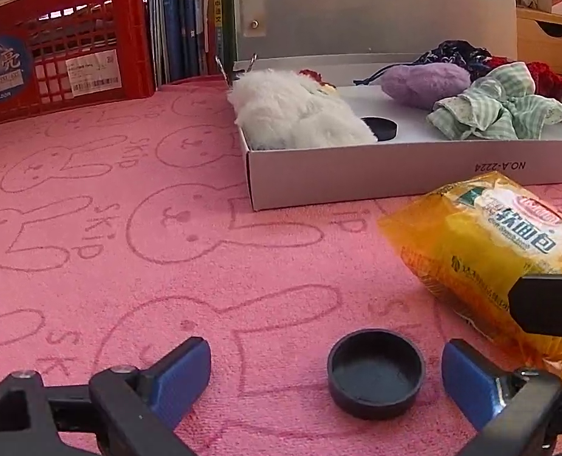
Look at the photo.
Prompt: What's the 3D distance the point at <522, 73> to the point at <346, 245>? Use millimetres.
Response: 237 mm

Prompt: What is the distance between the camera and the point at <36, 79>? Use millimetres.
Response: 435 mm

Prompt: How much farther from the viewer is the point at <369, 293> than the point at <298, 373>? Use millimetres.
Response: 33 mm

